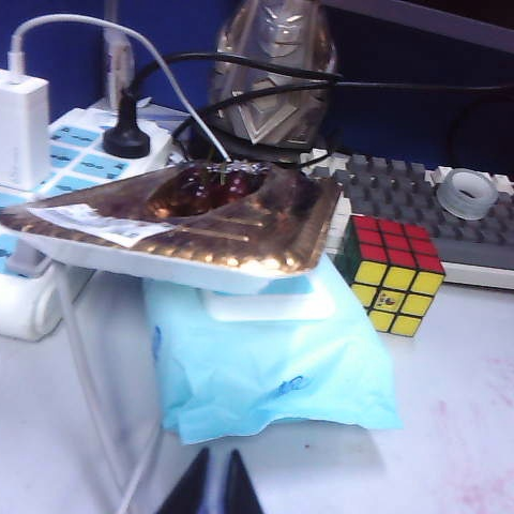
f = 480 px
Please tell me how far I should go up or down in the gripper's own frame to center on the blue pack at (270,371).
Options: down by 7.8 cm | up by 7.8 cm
down by 7.8 cm
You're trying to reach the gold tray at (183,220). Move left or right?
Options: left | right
left
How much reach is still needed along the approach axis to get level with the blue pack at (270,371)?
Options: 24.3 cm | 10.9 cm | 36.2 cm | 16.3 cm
10.9 cm
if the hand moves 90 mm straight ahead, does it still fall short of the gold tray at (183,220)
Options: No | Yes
Yes
